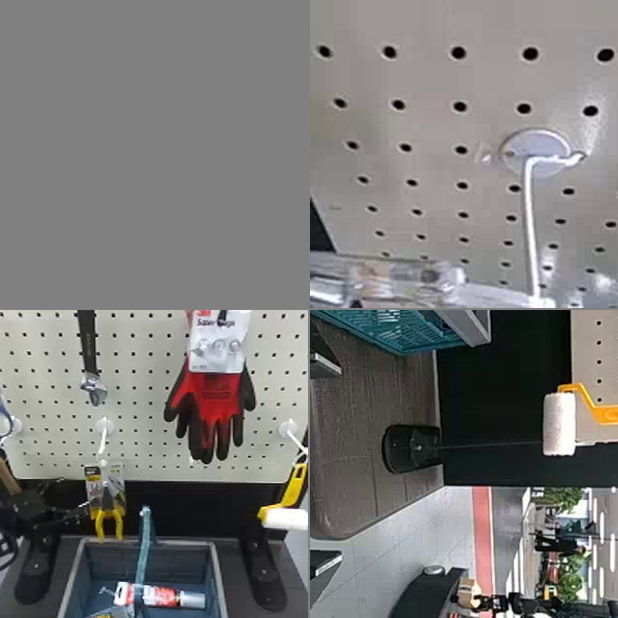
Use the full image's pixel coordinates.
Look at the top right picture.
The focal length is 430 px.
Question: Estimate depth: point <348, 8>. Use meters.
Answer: about 0.166 meters

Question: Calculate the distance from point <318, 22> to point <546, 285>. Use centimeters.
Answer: about 24.8 centimeters

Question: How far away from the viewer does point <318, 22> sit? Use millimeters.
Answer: about 172 millimeters

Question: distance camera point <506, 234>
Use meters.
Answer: about 0.275 meters

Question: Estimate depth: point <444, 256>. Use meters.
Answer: about 0.304 meters

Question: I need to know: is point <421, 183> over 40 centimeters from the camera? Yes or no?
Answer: no

